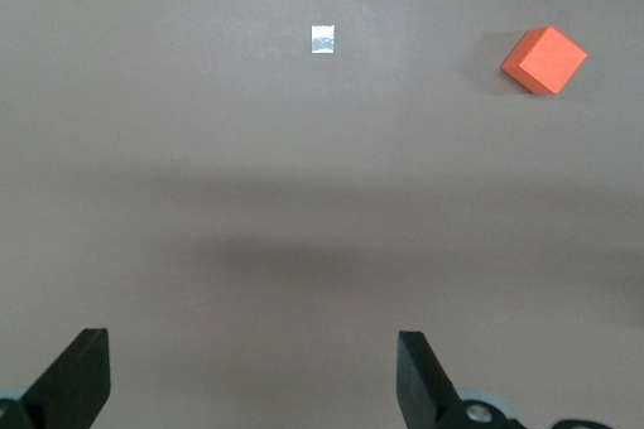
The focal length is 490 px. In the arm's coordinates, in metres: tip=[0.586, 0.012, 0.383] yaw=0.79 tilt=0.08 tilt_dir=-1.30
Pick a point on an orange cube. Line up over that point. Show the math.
Orange cube: pixel (543, 61)
Going straight down, the gripper lands at: (290, 157)
Gap right in the picture: about 0.254 m
Gap up in the picture: about 0.099 m
Picture right, in the arm's axes = (cos(yaw), sin(yaw)) = (cos(0.79), sin(0.79)) = (0.704, 0.710)
Picture up, in the arm's axes = (-sin(yaw), cos(yaw)) = (-0.710, 0.704)
Move = gap right * picture right + gap up * picture up = 0.254 * (0.704, 0.710) + 0.099 * (-0.710, 0.704) = (0.109, 0.250) m
Goal = tip + move = (0.586, 0.012) + (0.109, 0.250) = (0.695, 0.262) m
Length of the move = sqrt(0.109^2 + 0.250^2) = 0.273 m
Lined up to begin with (within 0.02 m)? 0.273 >= 0.02, so no
